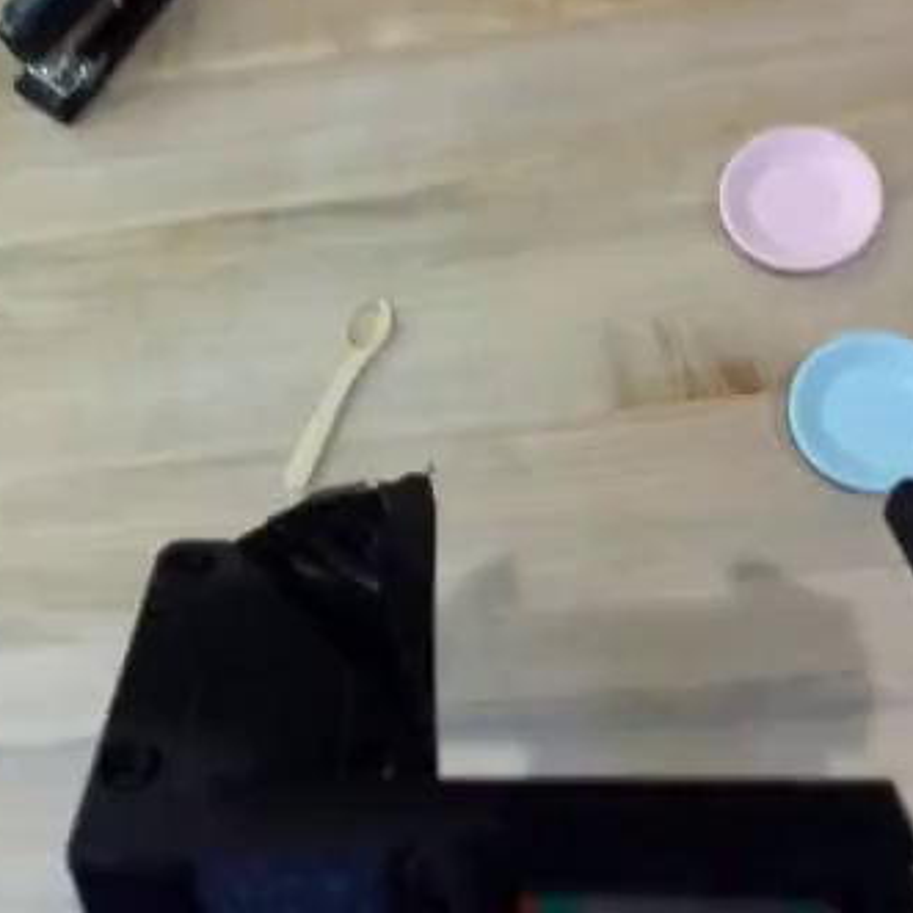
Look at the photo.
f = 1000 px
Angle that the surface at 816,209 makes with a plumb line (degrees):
84 deg
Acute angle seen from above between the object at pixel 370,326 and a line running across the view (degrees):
62 deg
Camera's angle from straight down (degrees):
13 deg
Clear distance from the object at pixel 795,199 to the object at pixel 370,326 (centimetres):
18 cm
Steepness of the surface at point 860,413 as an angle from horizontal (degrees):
1 deg
